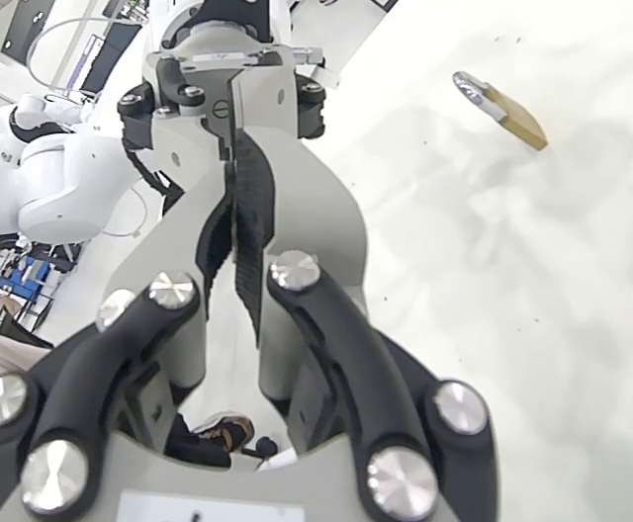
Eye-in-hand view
Q1. From the camera's point of view, which is nearer: the spot at <491, 157> or the small brass padlock near <506, 111>?
A1. the small brass padlock near <506, 111>

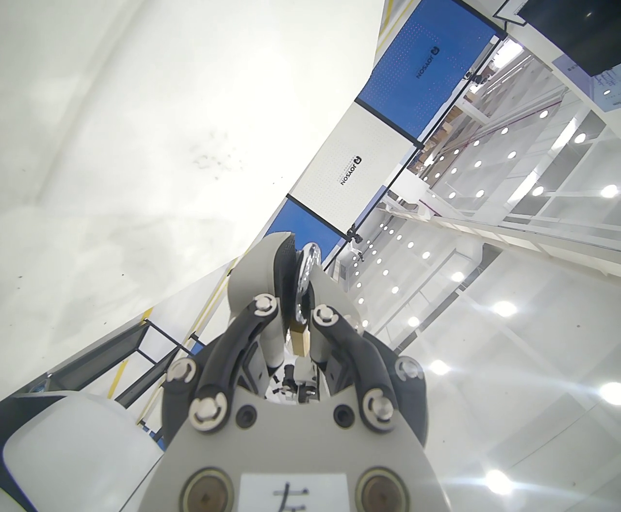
Q2. From the camera's point of view, which is nearer: the spot at <337, 64> or the spot at <449, 371>?
A2. the spot at <337, 64>

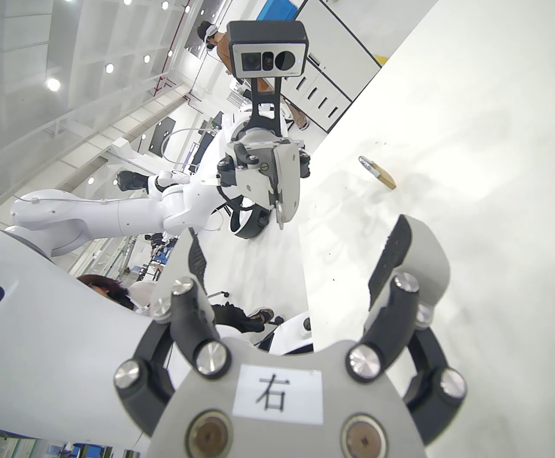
Q3. From the camera's point of view, which is nearer: the spot at <105, 398> or the spot at <468, 405>?
A3. the spot at <468, 405>

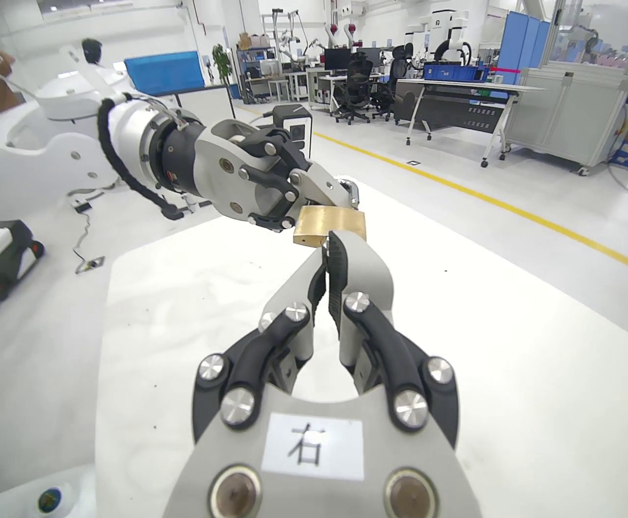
Q4. From the camera's point of view, which is nearer: the spot at <516, 169> or the spot at <413, 53>?
A4. the spot at <516, 169>

